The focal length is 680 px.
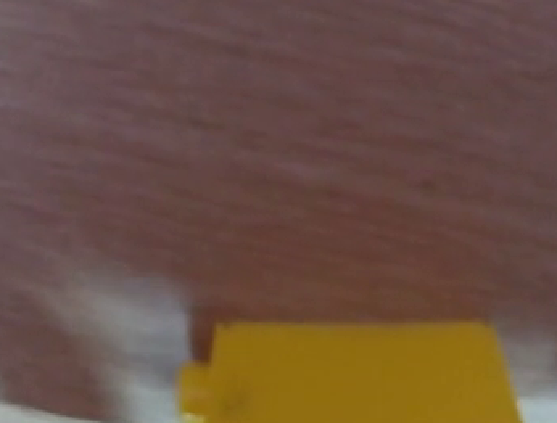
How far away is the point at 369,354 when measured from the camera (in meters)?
0.087

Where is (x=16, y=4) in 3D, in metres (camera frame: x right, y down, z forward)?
(-0.030, -0.023, 0.071)

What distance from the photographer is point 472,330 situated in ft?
0.295

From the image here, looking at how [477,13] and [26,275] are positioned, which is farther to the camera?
[26,275]

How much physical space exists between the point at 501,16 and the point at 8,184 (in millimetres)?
64

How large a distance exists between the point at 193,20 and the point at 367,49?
19mm

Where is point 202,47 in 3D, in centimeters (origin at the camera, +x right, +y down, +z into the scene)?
(-0.9, -1.8, 7.3)

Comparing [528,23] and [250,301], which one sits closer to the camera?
[528,23]

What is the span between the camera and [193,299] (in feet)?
0.298

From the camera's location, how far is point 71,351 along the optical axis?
0.097 m

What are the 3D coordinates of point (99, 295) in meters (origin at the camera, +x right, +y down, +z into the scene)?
(-0.025, 0.012, 0.091)

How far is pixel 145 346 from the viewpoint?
9.6 centimetres

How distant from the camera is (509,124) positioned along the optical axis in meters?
0.076

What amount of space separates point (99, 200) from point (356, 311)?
37mm

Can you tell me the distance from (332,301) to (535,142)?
3.4 centimetres

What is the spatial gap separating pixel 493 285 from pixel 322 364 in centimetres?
2.5

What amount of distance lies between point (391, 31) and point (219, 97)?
0.021 metres

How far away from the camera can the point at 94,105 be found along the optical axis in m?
0.077

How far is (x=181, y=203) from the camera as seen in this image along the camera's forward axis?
0.273 ft

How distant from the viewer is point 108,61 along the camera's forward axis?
0.074 meters

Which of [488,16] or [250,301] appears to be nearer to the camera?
[488,16]
